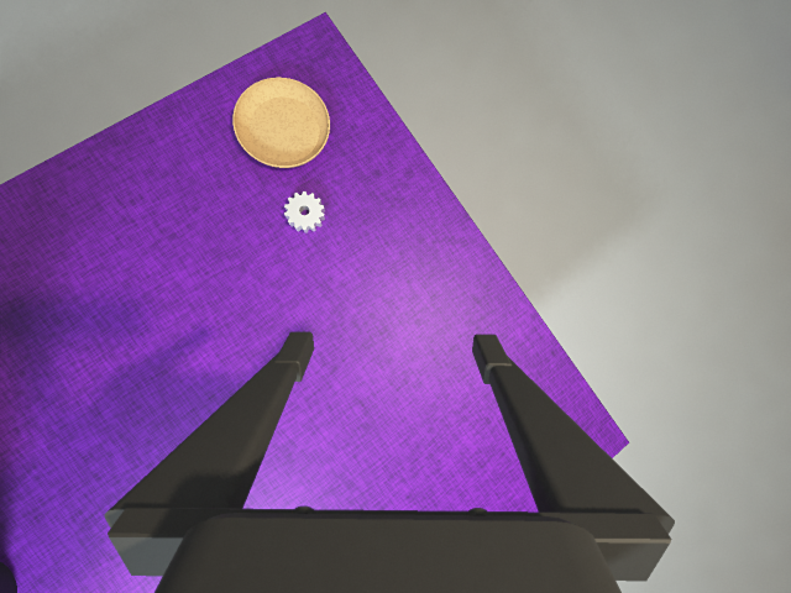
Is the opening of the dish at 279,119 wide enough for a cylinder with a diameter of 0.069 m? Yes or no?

yes

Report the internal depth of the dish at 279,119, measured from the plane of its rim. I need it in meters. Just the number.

0.017

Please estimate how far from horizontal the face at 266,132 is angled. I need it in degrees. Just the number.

0

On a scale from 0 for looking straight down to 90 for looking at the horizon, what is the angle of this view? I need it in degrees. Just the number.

9

